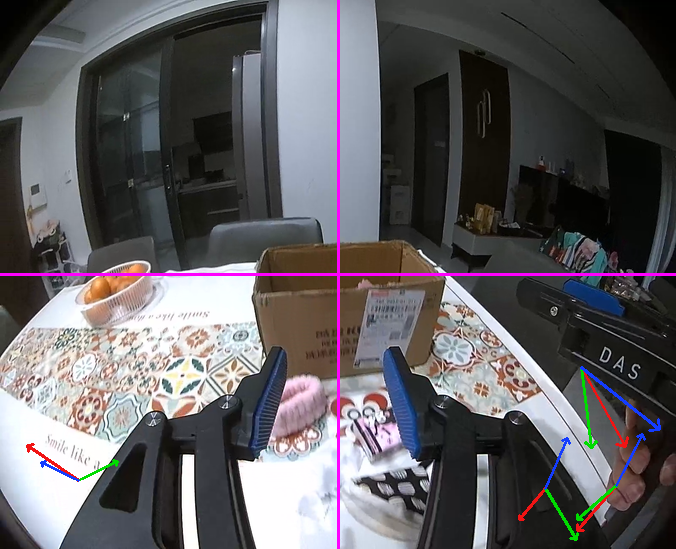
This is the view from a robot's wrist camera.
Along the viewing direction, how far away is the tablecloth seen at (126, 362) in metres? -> about 0.36 meters
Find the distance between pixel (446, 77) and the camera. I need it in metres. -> about 1.90 meters
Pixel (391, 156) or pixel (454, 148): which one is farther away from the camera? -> pixel (391, 156)
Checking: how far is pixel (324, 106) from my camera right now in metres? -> about 1.18 meters
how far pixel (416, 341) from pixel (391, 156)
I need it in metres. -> about 3.95 meters
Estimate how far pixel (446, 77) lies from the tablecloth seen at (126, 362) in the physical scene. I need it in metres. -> about 3.25 meters
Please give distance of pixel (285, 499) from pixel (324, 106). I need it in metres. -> about 1.56 meters
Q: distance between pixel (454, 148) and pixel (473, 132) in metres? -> about 0.29 meters
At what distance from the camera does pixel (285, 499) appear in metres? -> about 0.20 meters
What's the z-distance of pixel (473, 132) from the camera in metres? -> about 1.94 meters
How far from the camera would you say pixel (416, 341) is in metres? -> about 0.34 meters
